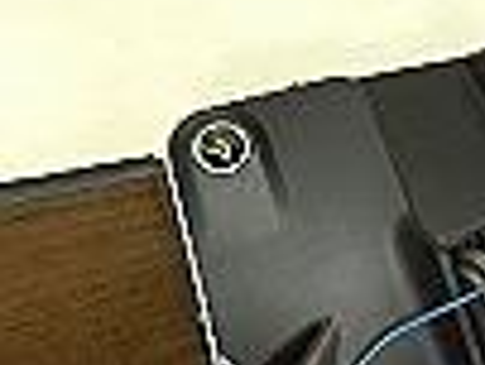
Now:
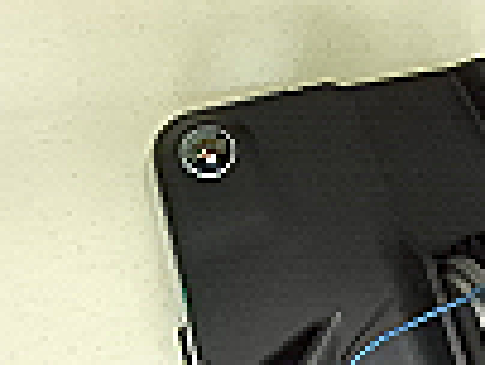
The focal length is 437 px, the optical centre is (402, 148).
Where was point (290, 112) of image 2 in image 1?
[300, 106]
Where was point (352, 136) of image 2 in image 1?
[363, 130]
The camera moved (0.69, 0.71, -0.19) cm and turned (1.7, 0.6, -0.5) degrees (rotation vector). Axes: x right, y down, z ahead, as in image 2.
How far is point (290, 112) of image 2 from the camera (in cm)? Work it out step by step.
Match in image 1: (300, 106)
Lens distortion: small
With the camera's turn undone = (300, 106) rotated by (-1.7, -0.6, 0.5) degrees = (296, 118)
Parallax in x = 296 - 290 = 6 px, too small to triangulate
Estimated depth ~ 48.9 cm
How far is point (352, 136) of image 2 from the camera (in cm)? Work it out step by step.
Match in image 1: (363, 130)
Lens distortion: small
With the camera's turn undone = (363, 130) rotated by (-1.7, -0.6, 0.5) degrees = (359, 143)
Parallax in x = 359 - 352 = 7 px, too small to triangulate
Estimated depth ~ 49.8 cm
